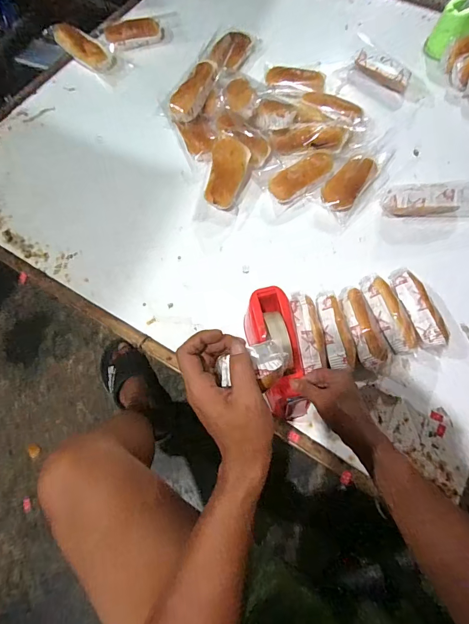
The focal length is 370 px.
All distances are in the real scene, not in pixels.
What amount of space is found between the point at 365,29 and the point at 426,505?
1.19 meters

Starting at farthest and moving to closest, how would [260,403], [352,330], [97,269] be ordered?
1. [97,269]
2. [352,330]
3. [260,403]

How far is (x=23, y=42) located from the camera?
46.03 inches

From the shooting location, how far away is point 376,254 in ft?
2.33

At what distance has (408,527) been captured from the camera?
41.1 centimetres

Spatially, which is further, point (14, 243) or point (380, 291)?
point (14, 243)

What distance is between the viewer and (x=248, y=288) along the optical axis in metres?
0.70

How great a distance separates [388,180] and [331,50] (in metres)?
0.47

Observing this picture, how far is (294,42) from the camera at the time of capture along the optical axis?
1.00 m

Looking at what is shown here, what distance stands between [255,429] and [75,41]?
1058 millimetres

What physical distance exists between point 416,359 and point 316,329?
0.654ft

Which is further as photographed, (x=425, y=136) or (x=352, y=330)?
(x=425, y=136)

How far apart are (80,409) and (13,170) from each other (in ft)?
1.85

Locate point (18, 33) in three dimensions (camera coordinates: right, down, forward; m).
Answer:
(-0.681, -0.881, 1.154)

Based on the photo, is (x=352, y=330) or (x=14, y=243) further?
(x=14, y=243)

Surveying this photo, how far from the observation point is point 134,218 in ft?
2.54

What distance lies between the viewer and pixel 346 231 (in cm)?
73.5

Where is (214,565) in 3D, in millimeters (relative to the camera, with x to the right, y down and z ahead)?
(-18, 229, 330)

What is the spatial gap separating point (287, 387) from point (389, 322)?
0.21m

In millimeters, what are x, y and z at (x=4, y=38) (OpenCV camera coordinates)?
(-721, -856, 1146)

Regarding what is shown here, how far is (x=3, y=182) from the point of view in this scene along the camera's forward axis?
0.79m

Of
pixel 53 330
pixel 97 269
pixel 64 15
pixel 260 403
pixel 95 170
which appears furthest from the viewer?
pixel 64 15

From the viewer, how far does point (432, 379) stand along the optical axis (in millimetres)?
633
